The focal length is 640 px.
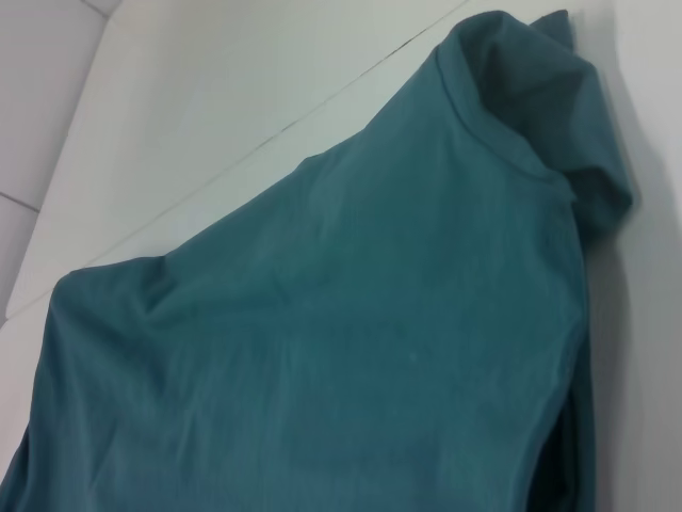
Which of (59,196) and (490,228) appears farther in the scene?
(59,196)

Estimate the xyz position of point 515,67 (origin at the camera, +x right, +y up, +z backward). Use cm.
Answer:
(7.4, 8.5, -28.7)

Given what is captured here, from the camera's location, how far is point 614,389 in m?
0.222

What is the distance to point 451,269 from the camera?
29.4 cm

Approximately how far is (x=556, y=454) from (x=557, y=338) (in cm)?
4.0

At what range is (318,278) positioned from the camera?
14.51 inches

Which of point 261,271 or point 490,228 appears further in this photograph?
point 261,271

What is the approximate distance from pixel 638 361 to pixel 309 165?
26.3cm

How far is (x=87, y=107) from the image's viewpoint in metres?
0.996

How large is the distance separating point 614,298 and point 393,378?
0.101 meters

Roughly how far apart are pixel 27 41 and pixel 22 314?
476mm

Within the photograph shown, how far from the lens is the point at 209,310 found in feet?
1.455

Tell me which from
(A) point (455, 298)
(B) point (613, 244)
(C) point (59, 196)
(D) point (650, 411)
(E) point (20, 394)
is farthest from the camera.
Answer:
(C) point (59, 196)

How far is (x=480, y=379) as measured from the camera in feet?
0.833

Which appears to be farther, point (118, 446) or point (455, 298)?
point (118, 446)

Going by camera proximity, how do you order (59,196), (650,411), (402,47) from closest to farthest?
(650,411) < (402,47) < (59,196)

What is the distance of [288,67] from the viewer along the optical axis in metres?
0.522

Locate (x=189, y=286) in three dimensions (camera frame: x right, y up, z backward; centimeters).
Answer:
(-11.9, -2.0, -48.6)

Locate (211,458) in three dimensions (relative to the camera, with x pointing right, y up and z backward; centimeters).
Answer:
(-7.7, -11.4, -37.1)

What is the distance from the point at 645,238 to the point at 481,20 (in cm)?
12.1

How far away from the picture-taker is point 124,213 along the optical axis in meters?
0.677

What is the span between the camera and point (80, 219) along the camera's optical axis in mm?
789

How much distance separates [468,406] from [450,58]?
15.0 cm
